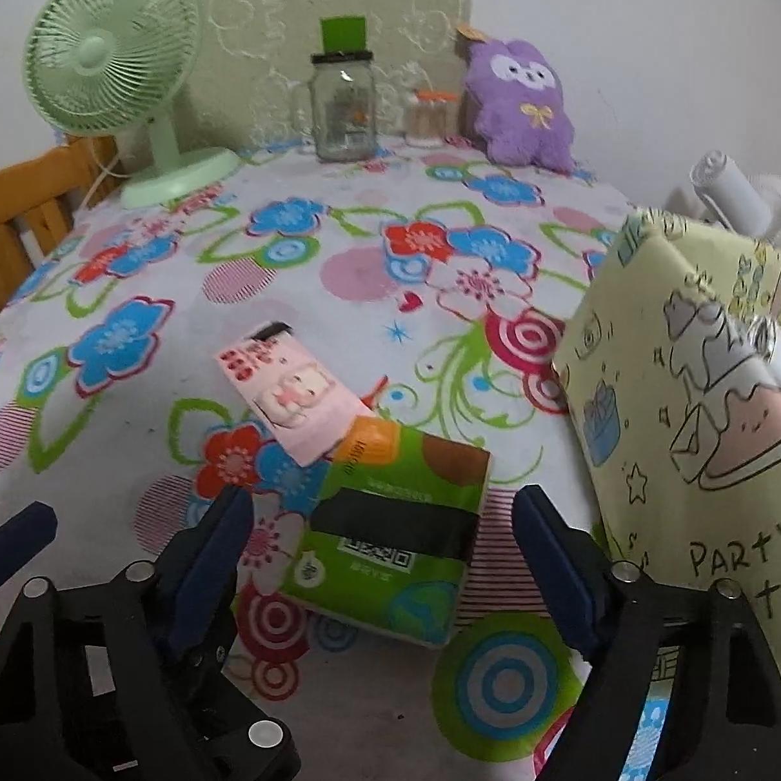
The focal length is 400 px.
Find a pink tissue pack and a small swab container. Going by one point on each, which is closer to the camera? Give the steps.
Pink tissue pack: pixel (292, 398), depth: about 17.4 cm
Small swab container: pixel (427, 118), depth: about 43.1 cm
Depths: 17.4 < 43.1
Answer: pink tissue pack
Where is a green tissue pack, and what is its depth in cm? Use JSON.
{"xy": [395, 534], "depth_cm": 11.9}
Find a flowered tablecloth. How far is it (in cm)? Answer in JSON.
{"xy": [321, 266], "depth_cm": 26.2}
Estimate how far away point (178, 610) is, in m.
0.063
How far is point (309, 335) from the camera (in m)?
0.216
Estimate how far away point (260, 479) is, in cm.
15.8
